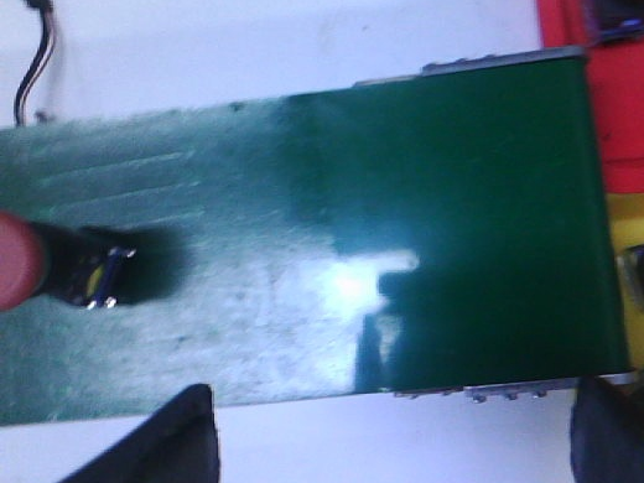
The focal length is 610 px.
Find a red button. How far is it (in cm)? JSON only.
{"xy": [22, 261], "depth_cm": 22.9}
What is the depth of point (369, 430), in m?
0.352
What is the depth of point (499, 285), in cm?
28.2
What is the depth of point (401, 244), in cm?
28.5
